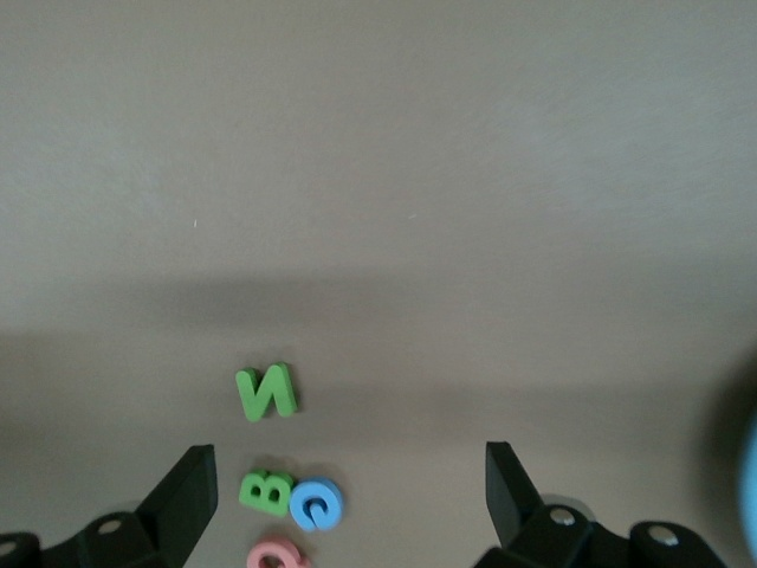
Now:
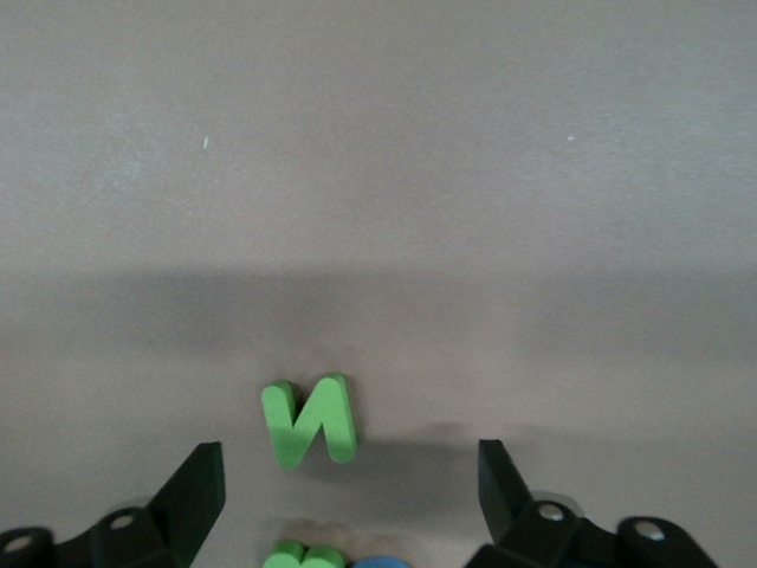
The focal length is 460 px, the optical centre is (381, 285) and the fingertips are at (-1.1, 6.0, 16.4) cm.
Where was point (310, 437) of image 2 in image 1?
[266, 402]
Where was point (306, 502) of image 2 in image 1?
[266, 443]
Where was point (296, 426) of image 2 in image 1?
[257, 395]
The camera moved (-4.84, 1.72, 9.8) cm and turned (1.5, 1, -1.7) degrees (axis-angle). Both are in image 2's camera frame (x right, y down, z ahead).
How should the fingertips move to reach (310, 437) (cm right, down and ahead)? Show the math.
In image 1: (266, 402)
Lens distortion: small
Without the rotation = (266, 402) rotated by (-1.5, -1, 1.7) degrees = (253, 412)
Parallax in x = 253 - 310 = -57 px
Pixels from centre = 253 - 381 = -128 px
Depth = (focal length × move right - pixels from centre × move ahead) / parallax = (460 × (-4.84) - (-128) × 9.8) / (-57) = (-2226.4 - (-1254.4)) / (-57) = -972 / (-57) = 17.1 cm
Right of the camera = (x - centre x) × depth / focal length = (310 - 381) × 17.1 / 460 = -2.6 cm
Down from the camera = (y - centre y) × depth / focal length = (437 - 285) × 17.1 / 460 = 5.7 cm
From the fingertips = (right, down, depth) - fingertips = (-2.6, 5.7, 17.1) - (-1.1, 6.0, 16.4) = (-1.5, -0.3, 0.7) cm
Is that point where the fingertips would close? maybe
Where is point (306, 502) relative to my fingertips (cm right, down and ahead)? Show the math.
In image 1: (266, 443)
Lens distortion: small
Without the rotation = (266, 443) rotated by (-1.5, -1, 1.7) degrees = (251, 454)
Parallax in x = 251 - 306 = -55 px
Pixels from centre = 251 - 381 = -130 px
Depth = (focal length × move right - pixels from centre × move ahead) / parallax = (460 × (-4.84) - (-130) × 9.8) / (-55) = (-2226.4 - (-1274)) / (-55) = -952.4 / (-55) = 17.3 cm
Right of the camera = (x - centre x) × depth / focal length = (306 - 381) × 17.3 / 460 = -2.8 cm
Down from the camera = (y - centre y) × depth / focal length = (502 - 285) × 17.3 / 460 = 8.2 cm
From the fingertips = (right, down, depth) - fingertips = (-2.8, 8.2, 17.3) - (-1.1, 6.0, 16.4) = (-1.7, 2.2, 0.9) cm
Is that point where the fingertips would close? no
